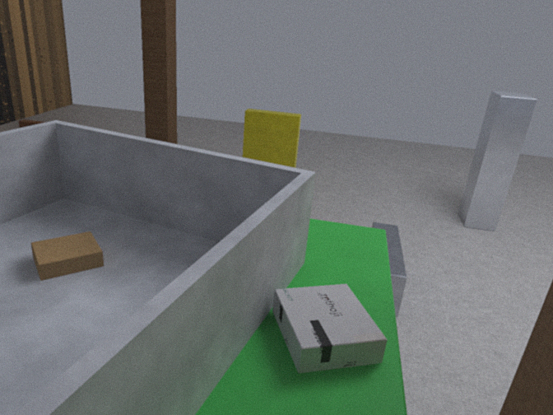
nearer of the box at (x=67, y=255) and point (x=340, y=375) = Point (x=340, y=375).
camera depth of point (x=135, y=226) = 591 mm.
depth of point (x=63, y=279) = 464 mm.
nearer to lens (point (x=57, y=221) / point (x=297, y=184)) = Point (x=297, y=184).
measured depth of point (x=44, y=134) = 598 mm.
